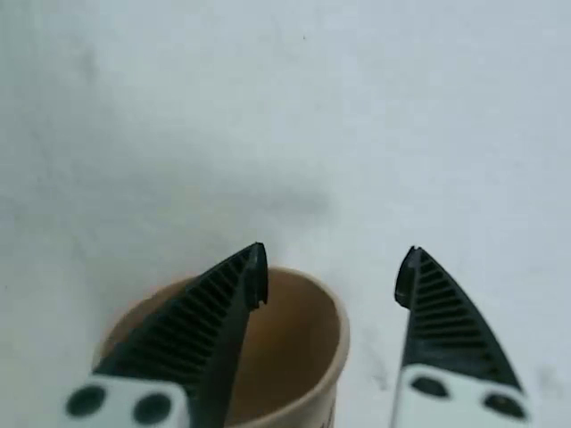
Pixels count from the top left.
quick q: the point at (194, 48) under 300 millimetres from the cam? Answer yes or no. Yes.
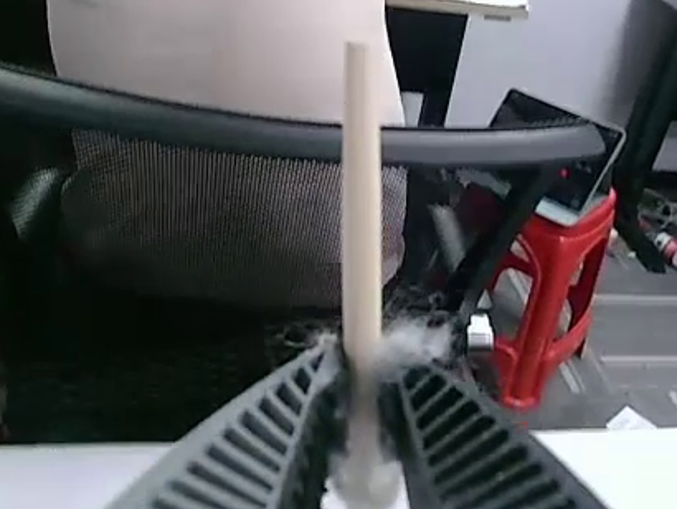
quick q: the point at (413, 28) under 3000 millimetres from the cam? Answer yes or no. Yes.
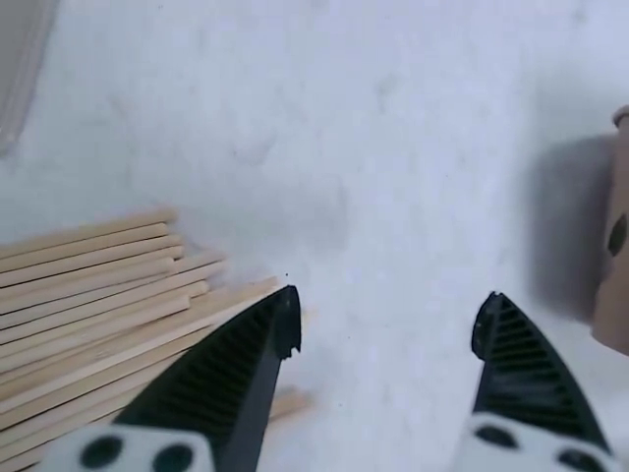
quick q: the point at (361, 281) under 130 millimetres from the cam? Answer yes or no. No.
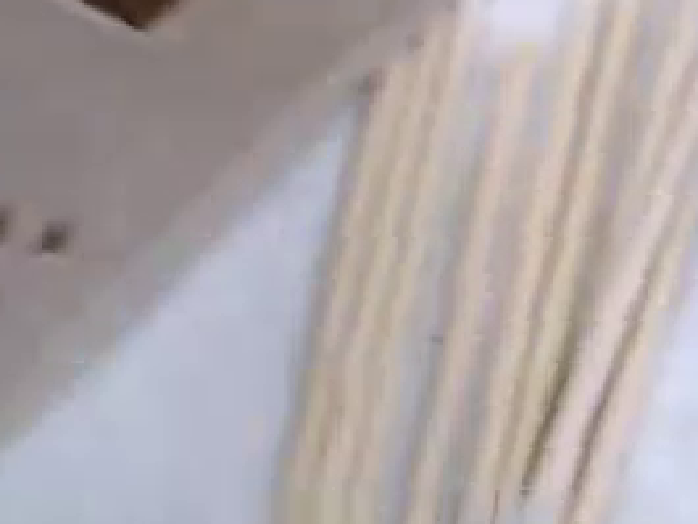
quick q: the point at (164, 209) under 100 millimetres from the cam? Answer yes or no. No.
